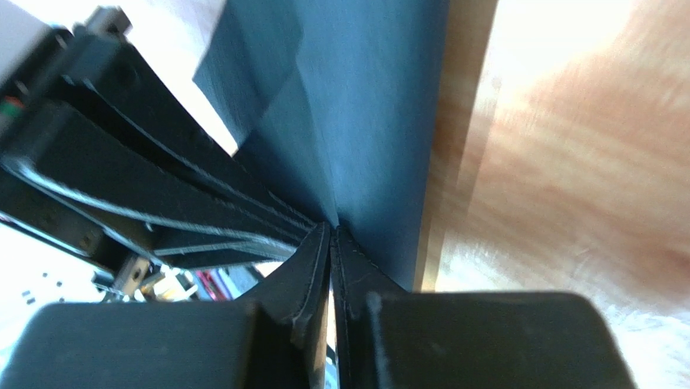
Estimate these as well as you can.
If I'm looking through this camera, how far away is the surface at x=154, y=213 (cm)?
It's about 12.5 cm away.
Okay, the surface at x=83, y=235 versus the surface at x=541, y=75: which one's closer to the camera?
Closer: the surface at x=541, y=75
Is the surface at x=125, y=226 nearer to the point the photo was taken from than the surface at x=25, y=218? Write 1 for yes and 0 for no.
0
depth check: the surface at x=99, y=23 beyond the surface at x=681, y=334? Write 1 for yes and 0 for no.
1
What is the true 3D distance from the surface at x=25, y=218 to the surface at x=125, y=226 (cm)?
About 3.6 cm.
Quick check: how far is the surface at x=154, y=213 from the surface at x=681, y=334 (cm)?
Just about 14.1 cm.
